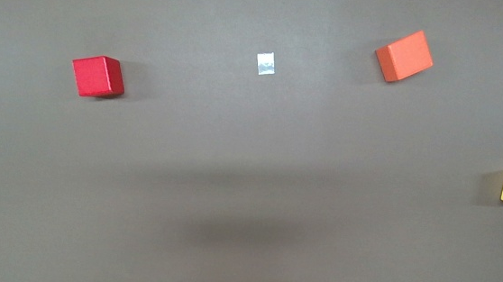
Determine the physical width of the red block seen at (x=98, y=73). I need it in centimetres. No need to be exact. About 6 cm, judging by the image.
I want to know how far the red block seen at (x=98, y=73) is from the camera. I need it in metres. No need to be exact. About 0.48 m.
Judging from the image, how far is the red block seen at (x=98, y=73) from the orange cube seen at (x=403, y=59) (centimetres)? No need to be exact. Roughly 42 cm.
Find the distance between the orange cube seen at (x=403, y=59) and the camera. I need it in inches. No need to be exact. Looks like 18 in.
